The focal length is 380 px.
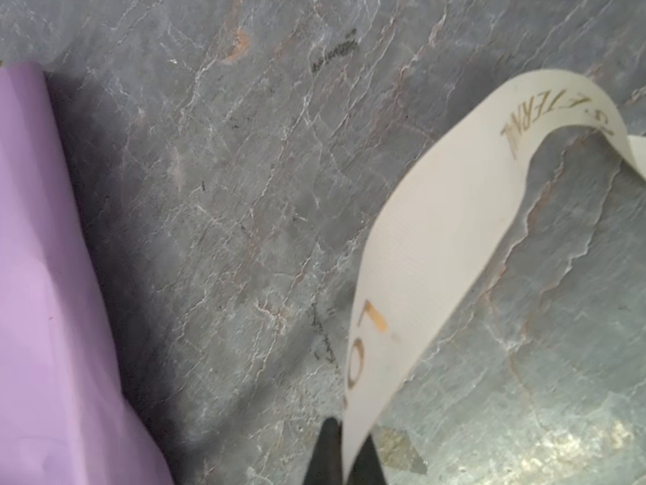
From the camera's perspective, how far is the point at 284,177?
0.202 meters

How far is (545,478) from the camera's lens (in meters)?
0.156

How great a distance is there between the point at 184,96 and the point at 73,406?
0.166 m

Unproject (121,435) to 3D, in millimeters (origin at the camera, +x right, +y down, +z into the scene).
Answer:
(-105, 93, 210)

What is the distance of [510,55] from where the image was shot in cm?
15.2

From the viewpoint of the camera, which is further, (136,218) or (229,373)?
(136,218)

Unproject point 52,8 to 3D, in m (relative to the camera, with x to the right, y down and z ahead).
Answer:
(-0.197, -0.160, 0.279)

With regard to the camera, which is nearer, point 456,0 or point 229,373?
point 456,0

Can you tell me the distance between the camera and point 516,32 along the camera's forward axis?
5.91 inches

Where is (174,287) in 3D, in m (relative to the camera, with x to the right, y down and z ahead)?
(-0.090, 0.025, 0.239)

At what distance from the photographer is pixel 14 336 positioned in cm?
21.3

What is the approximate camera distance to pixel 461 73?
0.160m

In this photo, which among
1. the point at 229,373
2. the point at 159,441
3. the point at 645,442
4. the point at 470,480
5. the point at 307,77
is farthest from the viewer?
the point at 159,441

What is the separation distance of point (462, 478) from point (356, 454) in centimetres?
12.3

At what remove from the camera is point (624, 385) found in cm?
14.2

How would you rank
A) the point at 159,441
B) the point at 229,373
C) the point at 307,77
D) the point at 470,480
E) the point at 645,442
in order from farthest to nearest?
the point at 159,441
the point at 229,373
the point at 307,77
the point at 470,480
the point at 645,442

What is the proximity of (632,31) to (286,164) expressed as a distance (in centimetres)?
15.5

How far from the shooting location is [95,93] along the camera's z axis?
0.862 feet

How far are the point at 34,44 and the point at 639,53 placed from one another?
0.377 meters

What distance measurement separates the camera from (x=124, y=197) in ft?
0.836

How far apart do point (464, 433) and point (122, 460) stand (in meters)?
0.172

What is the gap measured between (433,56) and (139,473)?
0.247 metres

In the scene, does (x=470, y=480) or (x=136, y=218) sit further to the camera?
(x=136, y=218)
